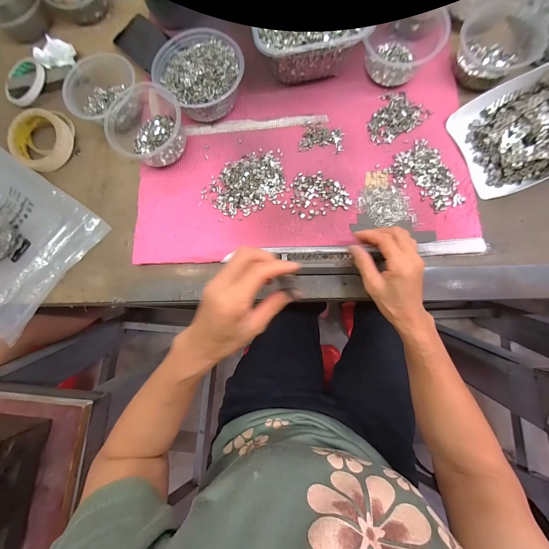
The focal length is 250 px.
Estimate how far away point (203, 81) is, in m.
0.37
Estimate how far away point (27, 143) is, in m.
0.41
